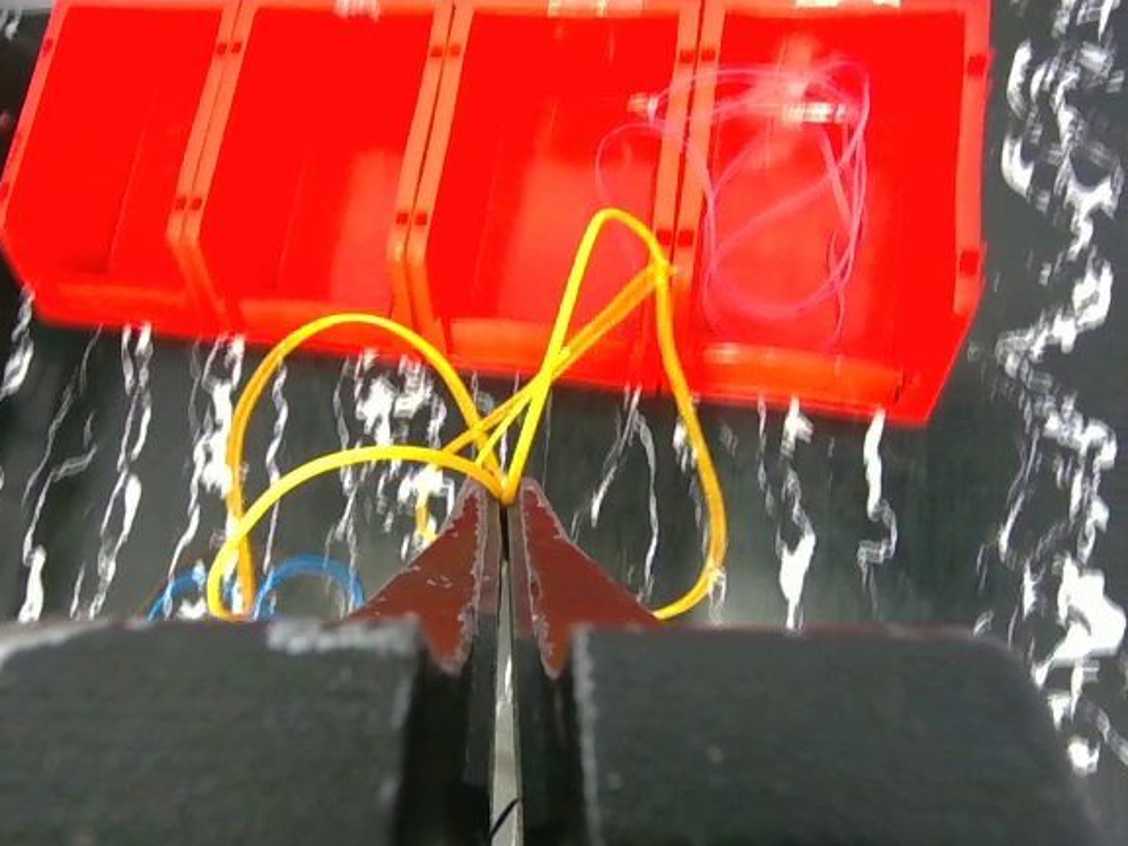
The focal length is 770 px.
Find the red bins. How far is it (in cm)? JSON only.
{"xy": [329, 153], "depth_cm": 46.3}
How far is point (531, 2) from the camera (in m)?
0.37
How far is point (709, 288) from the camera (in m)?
0.40
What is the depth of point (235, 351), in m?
0.45
